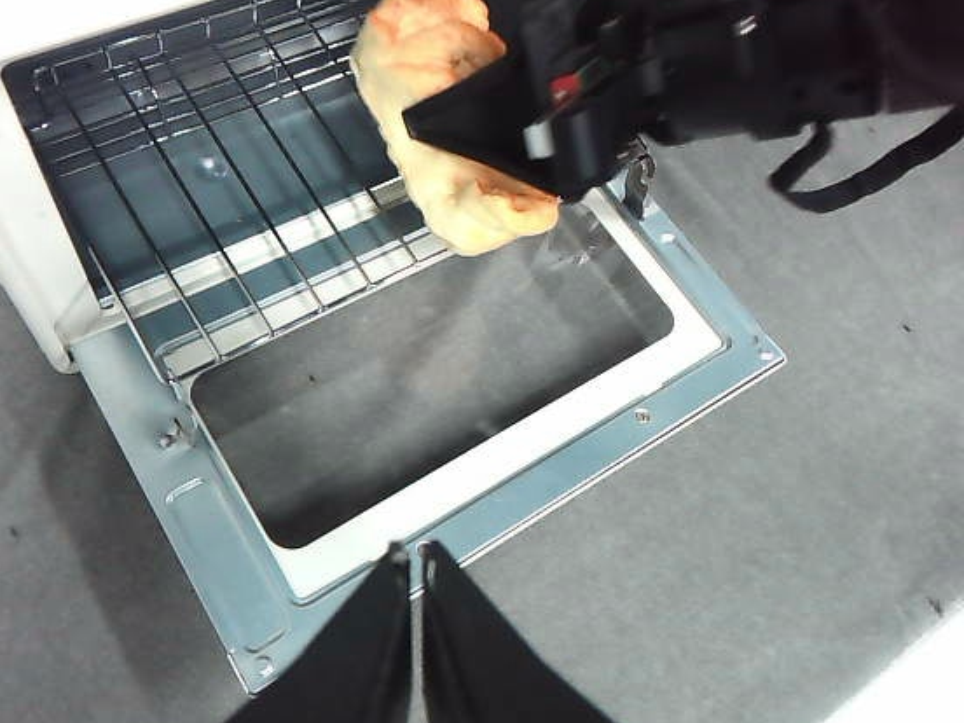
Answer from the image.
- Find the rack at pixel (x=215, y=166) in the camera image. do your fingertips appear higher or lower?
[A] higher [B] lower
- [B] lower
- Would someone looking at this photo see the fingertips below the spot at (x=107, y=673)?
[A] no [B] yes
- [A] no
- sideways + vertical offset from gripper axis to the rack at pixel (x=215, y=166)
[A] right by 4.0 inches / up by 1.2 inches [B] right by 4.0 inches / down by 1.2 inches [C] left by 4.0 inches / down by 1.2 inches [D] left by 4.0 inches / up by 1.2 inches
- [D] left by 4.0 inches / up by 1.2 inches
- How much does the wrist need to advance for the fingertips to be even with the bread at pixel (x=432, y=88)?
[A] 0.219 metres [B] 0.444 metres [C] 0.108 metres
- [A] 0.219 metres
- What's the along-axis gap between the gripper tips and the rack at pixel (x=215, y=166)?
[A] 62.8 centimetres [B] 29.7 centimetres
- [B] 29.7 centimetres
